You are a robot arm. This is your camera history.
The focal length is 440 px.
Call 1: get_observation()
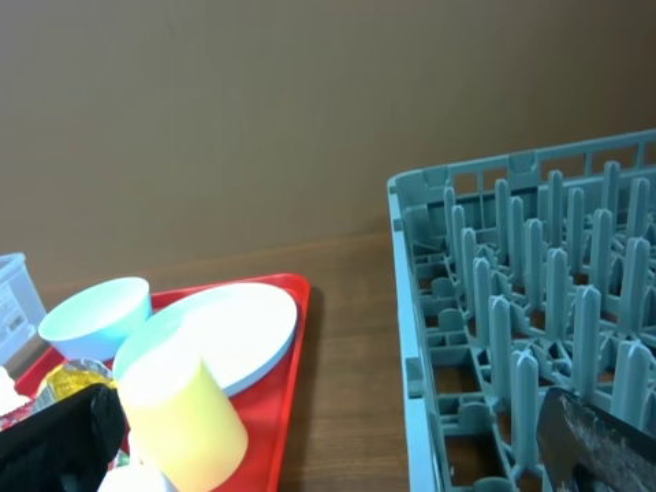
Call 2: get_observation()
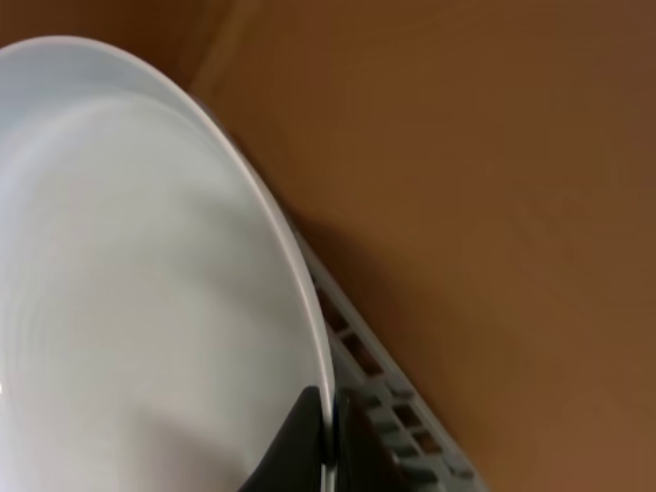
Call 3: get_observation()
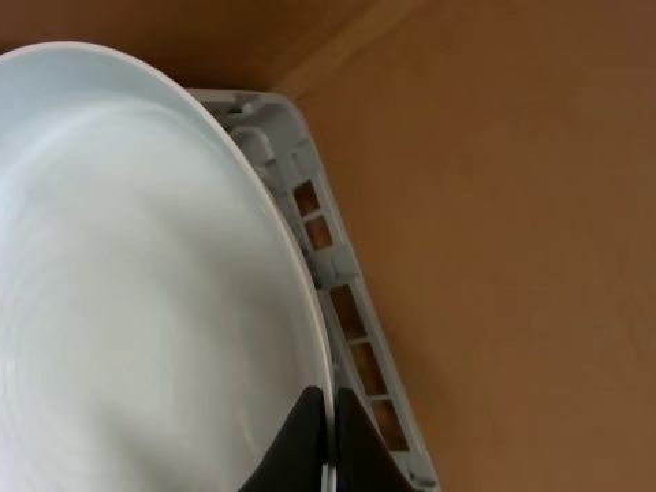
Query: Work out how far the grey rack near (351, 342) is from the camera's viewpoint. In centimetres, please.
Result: roughly 39cm
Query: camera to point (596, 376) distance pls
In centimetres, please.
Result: roughly 33cm
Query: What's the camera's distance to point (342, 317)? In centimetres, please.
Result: roughly 39cm
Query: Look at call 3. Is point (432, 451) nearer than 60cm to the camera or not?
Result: yes
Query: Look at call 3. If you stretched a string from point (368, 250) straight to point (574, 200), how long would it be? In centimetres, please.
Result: roughly 18cm
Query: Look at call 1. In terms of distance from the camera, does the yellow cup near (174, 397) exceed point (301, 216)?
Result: no
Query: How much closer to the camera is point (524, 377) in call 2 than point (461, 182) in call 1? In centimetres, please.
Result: 14cm
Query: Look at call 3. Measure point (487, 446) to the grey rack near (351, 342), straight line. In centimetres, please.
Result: roughly 15cm
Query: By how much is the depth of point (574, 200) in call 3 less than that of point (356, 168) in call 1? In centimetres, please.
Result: 27cm
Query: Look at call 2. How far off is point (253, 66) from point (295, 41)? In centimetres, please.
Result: roughly 6cm
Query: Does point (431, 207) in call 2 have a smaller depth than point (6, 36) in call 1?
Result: yes
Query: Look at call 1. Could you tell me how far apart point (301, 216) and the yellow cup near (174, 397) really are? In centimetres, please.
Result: roughly 38cm
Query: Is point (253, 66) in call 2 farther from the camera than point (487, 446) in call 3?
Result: yes
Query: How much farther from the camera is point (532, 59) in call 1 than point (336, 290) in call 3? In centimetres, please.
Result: 13cm
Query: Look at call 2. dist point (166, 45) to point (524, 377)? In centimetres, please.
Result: roughly 46cm
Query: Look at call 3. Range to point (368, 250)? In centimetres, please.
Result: roughly 43cm
